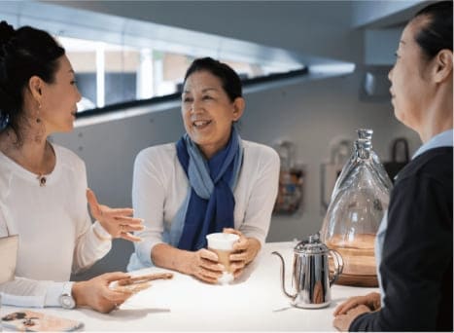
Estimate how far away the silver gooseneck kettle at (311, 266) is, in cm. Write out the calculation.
Edges: (312, 234), (312, 309)
Physical size ≈ 18.9 cm
Size in the image = 309 − 234 = 75 px
Focal length ≈ 630 px
Depth = focal length × physical size ÷ size in the image = 630 × 18.9 ÷ 75 = 158.8 cm
